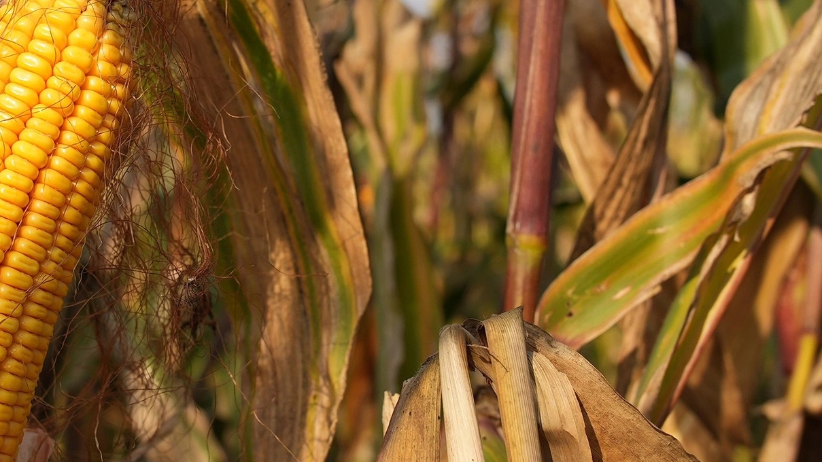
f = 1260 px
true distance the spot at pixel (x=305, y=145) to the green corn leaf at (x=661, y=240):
133 mm.
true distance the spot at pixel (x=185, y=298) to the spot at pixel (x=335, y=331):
56 mm.
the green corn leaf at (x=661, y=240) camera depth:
455 mm.
